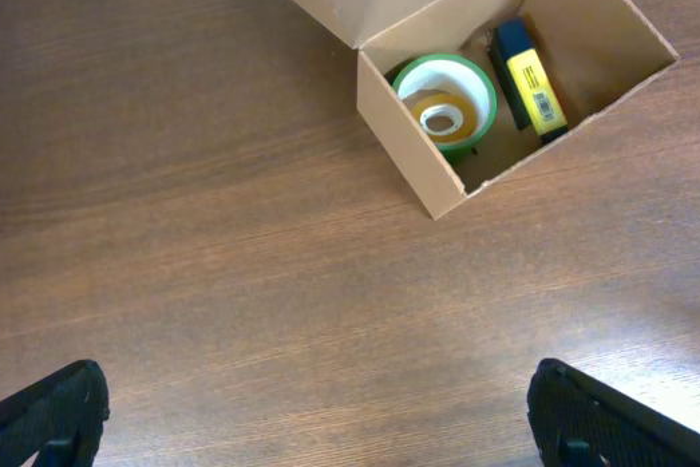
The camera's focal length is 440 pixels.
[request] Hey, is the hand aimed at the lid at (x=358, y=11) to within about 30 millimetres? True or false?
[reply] False.
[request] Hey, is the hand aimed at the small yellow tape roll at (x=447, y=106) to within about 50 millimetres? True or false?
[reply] False.
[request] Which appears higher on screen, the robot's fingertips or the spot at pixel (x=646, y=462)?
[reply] In the camera image, the robot's fingertips appear higher than the spot at pixel (x=646, y=462).
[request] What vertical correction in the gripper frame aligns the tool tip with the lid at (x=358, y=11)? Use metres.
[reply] Go 0.075 metres up.
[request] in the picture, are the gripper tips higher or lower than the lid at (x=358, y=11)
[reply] In the picture, the gripper tips appear lower than the lid at (x=358, y=11).
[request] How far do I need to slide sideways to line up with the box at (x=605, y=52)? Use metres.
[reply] 0.240 metres right or so.
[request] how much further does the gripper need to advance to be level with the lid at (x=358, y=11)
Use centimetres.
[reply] Looks like 30.9 centimetres.
